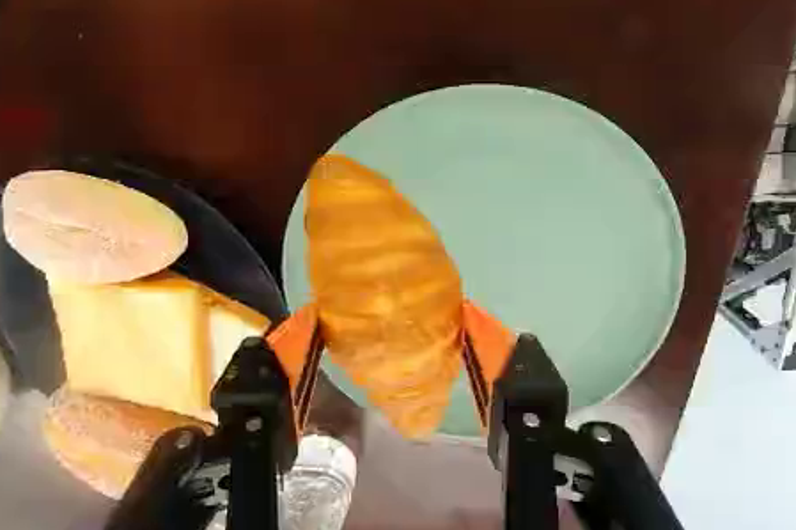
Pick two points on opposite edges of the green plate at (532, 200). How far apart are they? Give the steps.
Physical span ≈ 21.5 cm
Endpoints: (432, 92), (662, 339)
Span in the image = √((662 − 432)² + (339 − 92)²) = 338 px
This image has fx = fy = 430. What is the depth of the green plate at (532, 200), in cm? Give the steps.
Distance from the camera = focal length × physical span / span in the image = 430 × 21.5 / 338 = 27.4 cm
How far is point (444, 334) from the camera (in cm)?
17.7
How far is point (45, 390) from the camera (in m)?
0.36
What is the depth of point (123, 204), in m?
0.26
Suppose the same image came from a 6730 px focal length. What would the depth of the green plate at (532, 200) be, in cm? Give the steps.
Distance from the camera = focal length × physical span / span in the image = 6730 × 21.5 / 338 = 428.1 cm
